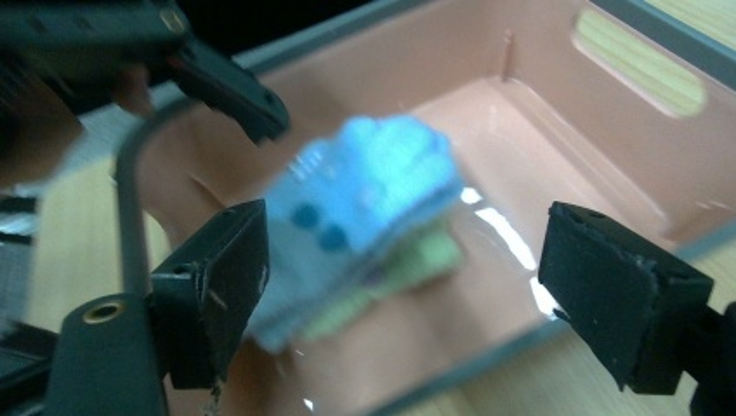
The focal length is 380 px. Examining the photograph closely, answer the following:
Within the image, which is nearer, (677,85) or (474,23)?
(677,85)

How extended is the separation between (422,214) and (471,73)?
0.527 ft

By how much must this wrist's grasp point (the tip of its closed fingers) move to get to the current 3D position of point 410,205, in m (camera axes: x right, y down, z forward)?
(0.010, -0.007, 0.051)

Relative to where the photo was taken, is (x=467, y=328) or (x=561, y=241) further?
(x=467, y=328)

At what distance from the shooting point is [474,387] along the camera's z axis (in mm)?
188

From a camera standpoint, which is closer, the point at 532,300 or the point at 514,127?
the point at 532,300

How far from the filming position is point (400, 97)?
270 mm

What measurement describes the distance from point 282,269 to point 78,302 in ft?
0.626

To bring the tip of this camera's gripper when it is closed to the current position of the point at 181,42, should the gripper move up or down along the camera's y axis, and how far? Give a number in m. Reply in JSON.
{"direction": "up", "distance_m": 0.060}

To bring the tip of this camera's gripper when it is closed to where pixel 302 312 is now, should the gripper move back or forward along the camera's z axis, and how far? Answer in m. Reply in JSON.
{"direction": "forward", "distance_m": 0.049}

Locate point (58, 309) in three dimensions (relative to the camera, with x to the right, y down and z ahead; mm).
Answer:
(-212, 70, 257)

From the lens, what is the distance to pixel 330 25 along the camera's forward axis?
22.0cm

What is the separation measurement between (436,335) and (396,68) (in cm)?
16.9

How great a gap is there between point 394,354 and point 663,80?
199 mm

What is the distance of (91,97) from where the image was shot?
119 millimetres

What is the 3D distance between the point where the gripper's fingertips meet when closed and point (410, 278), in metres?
0.083

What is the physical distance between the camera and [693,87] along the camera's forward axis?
0.583 ft

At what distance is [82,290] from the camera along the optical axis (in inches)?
10.26

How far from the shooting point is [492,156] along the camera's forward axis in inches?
9.95

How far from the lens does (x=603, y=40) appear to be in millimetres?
208

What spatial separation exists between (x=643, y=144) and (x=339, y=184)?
0.556ft

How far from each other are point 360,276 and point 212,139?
133mm

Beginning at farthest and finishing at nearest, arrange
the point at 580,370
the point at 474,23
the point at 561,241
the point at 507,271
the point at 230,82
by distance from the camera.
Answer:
the point at 474,23 > the point at 507,271 > the point at 580,370 > the point at 230,82 > the point at 561,241

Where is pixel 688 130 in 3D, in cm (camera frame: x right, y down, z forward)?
(15.5, -3.7, 18.1)

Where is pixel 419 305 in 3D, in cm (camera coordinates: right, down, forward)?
(2.9, 5.5, 21.1)

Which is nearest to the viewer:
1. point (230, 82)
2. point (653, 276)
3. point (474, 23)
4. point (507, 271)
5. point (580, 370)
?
point (653, 276)

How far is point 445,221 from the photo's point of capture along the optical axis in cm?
19.6
